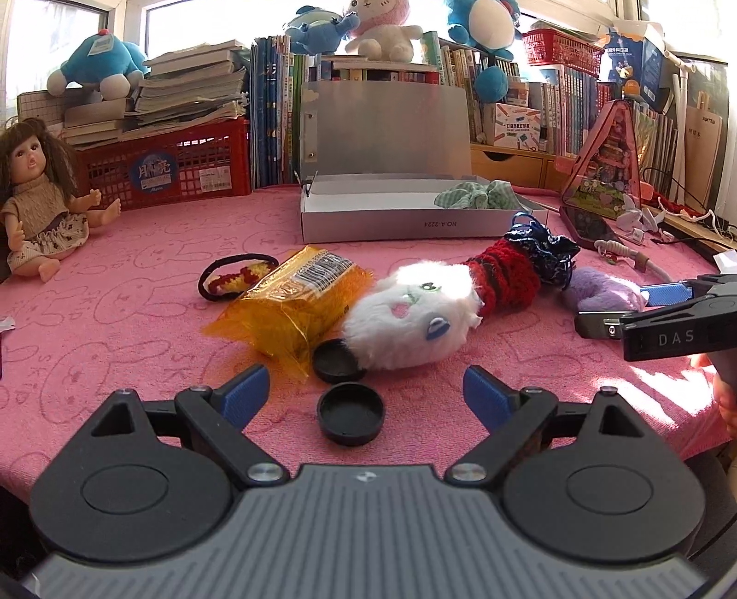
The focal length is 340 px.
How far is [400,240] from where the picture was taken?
1.237ft

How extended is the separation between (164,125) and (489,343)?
1.769 feet

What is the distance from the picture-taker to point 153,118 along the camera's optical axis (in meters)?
0.466

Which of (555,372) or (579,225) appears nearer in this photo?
(555,372)

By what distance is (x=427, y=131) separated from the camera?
23.38 inches

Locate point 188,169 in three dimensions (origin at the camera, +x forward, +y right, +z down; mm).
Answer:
(542, -328, -218)

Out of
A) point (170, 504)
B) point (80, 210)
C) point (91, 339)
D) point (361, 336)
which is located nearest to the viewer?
point (170, 504)

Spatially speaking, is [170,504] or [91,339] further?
[91,339]

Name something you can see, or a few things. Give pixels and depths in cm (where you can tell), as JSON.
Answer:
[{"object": "white fluffy plush", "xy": [410, 318], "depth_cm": 17.9}, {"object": "black hair tie", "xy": [231, 281]}, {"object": "dark blue floral pouch", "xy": [544, 251], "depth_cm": 23.6}, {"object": "orange packet", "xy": [295, 304], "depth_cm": 18.6}, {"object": "purple plush", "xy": [599, 293], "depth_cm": 23.4}, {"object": "doll", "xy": [42, 203]}]

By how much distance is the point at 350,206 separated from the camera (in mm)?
491

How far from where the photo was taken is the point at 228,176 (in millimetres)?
563

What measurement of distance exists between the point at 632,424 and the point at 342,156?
1.961 feet

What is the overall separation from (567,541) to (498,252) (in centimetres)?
22.7

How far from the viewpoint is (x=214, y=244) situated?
36.7 cm

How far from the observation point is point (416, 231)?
37.1cm

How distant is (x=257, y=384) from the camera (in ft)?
0.398

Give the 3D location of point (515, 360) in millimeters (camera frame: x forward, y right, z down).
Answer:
(207, 96, 46)

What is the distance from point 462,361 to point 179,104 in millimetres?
554
